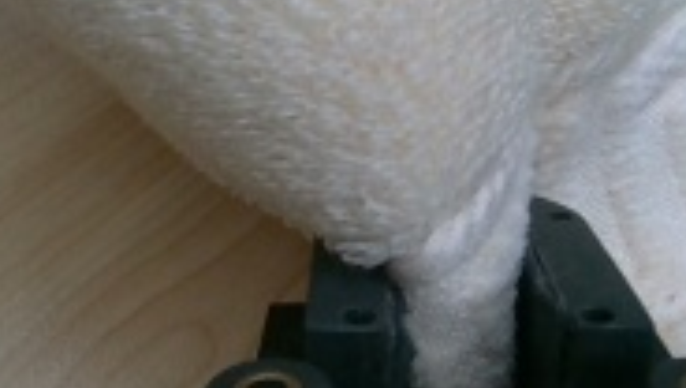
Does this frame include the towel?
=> Yes
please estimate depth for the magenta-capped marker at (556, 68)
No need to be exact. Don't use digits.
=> Not in this picture
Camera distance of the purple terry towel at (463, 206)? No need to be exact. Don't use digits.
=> No purple terry towel in this image
